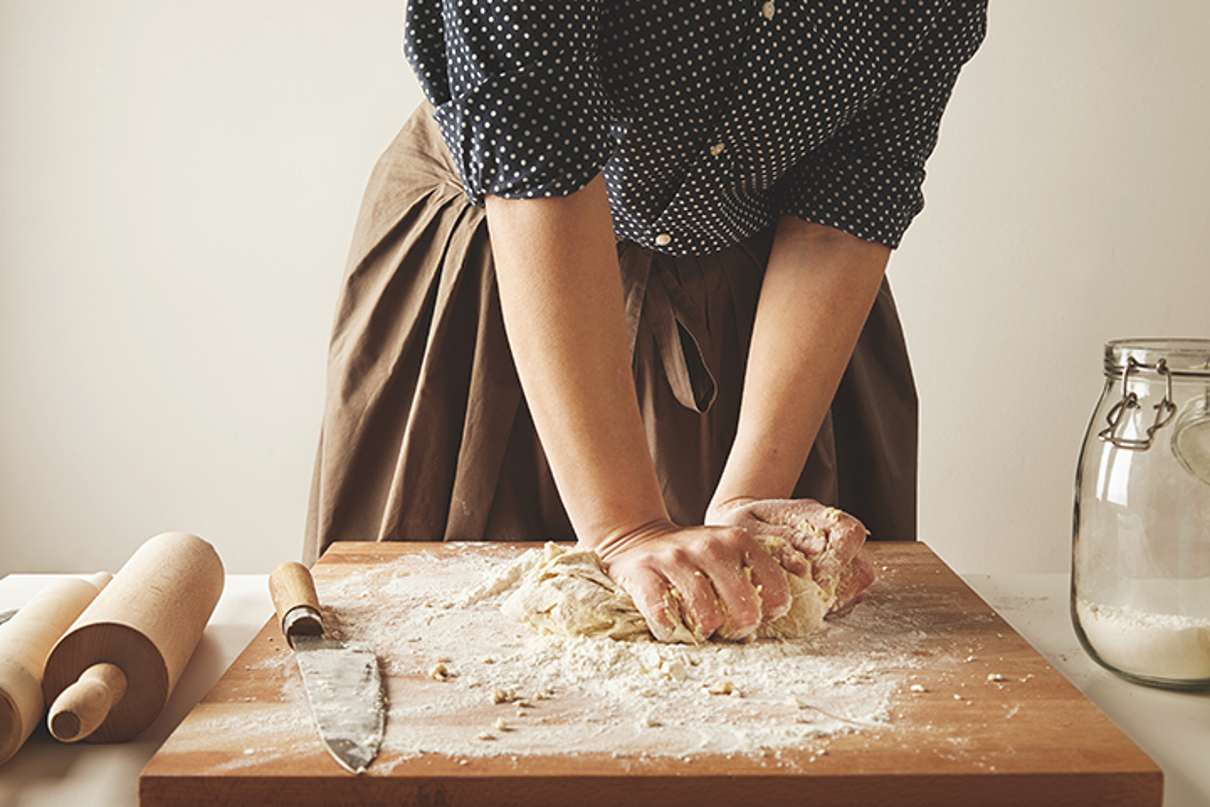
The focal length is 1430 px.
Looking at the picture, what's the actual width of the jar metal clasp near x=1133, y=404 (centimeters)? Digits only.

3.3

Is the knife near x=331, y=671 more than 9 cm wide, edge to edge?

no

Looking at the wooden rolling pin near x=133, y=641, how wide is it (centimeters)? Digits only.

6.4

How long do you think the jar metal clasp near x=1133, y=404 is (centimeters)? Digits only.

6.1

